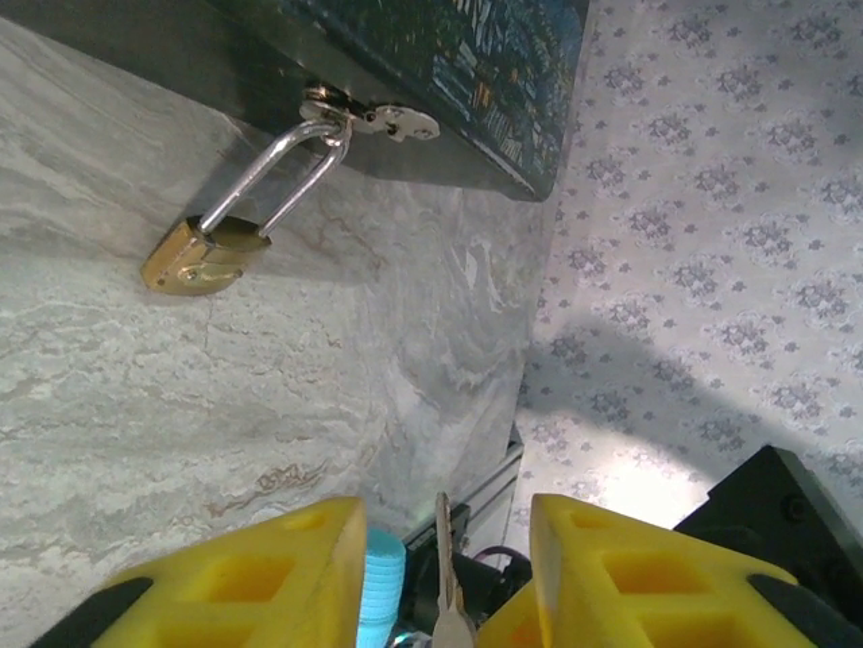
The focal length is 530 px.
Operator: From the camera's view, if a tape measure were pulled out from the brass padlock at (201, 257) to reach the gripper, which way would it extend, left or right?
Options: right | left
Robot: right
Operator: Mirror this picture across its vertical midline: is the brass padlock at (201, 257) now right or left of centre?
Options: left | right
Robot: right
